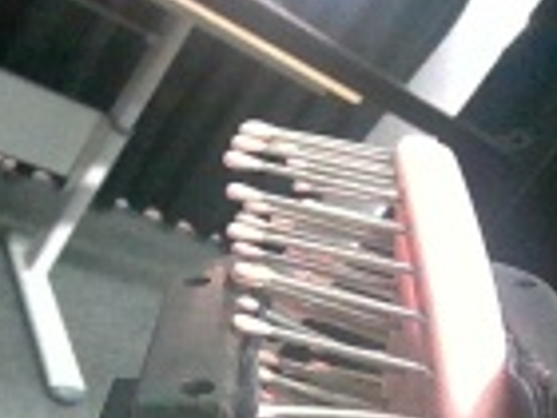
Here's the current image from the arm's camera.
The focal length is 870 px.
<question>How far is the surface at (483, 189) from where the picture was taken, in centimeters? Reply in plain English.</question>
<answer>The estimated depth of the surface at (483, 189) from the camera is 138.3 cm.</answer>
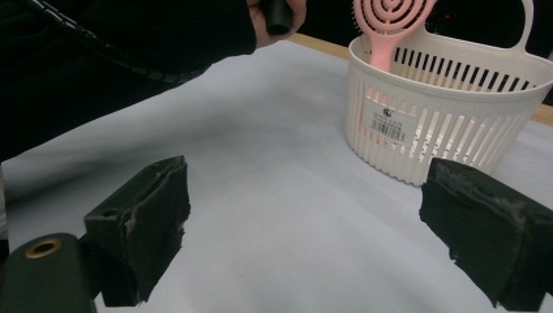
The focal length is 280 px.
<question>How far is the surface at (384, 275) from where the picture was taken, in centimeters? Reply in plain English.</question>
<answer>The estimated depth of the surface at (384, 275) from the camera is 19.7 cm.</answer>
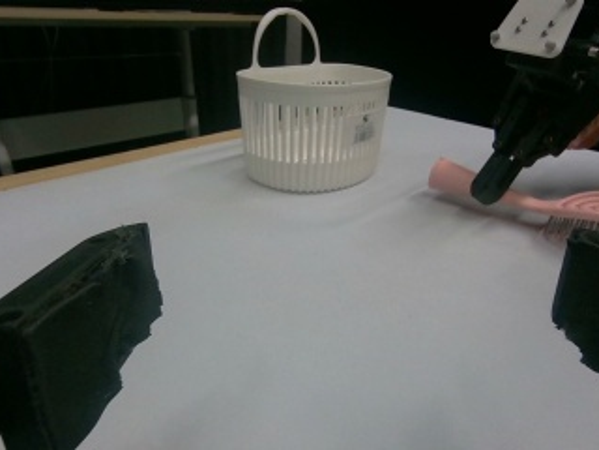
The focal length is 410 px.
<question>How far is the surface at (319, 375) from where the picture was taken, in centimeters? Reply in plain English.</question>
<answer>The estimated depth of the surface at (319, 375) from the camera is 19.9 cm.</answer>
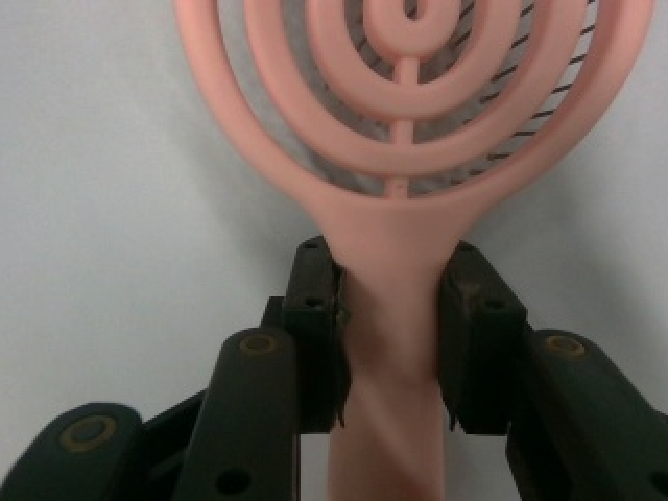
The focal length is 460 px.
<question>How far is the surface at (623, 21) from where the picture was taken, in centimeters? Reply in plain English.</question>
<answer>The estimated depth of the surface at (623, 21) from the camera is 6.0 cm.</answer>
